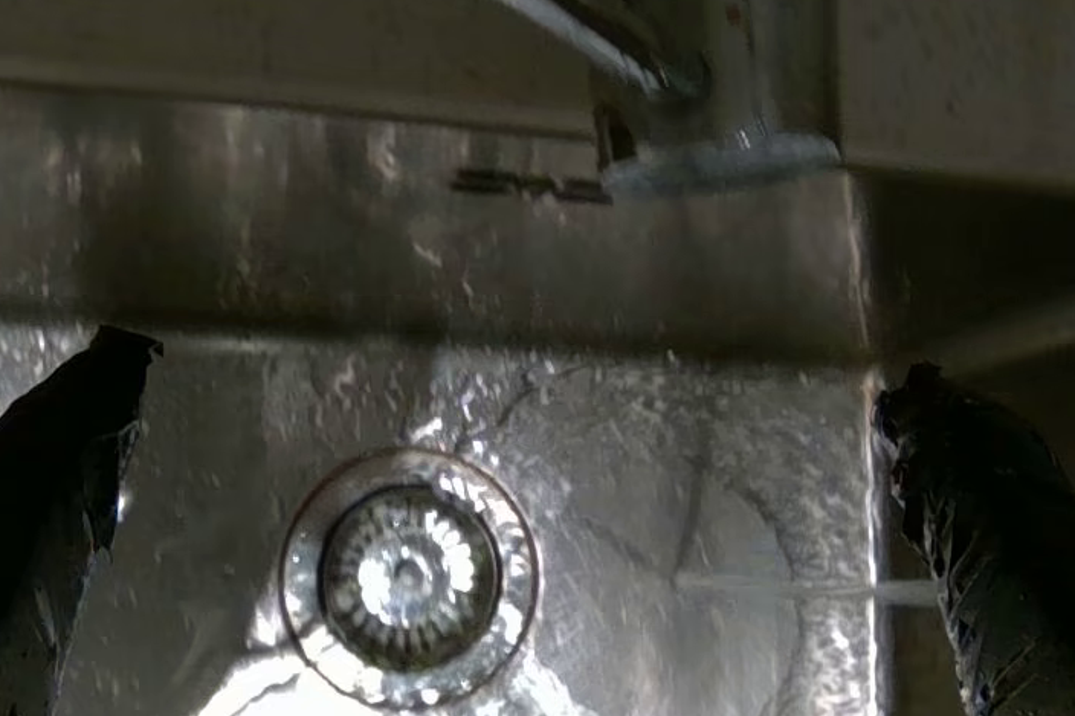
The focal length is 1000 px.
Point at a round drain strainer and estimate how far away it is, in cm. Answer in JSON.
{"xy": [411, 557], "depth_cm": 44.0}
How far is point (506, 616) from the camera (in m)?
0.447
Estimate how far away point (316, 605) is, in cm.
43.2
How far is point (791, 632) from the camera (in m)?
0.472
